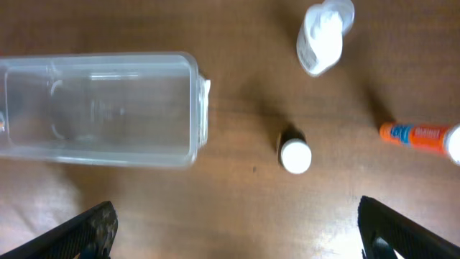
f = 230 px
Am I right that the white cap near (296, 151) is wider than 6.7 centimetres? Reply YES or NO. Answer: NO
depth of the container near (109, 110)
Give it in cm. Answer: 39.8 centimetres
how far away is the bottle near (329, 16) from the camera in this shot
Give it in cm. Answer: 21.6 centimetres
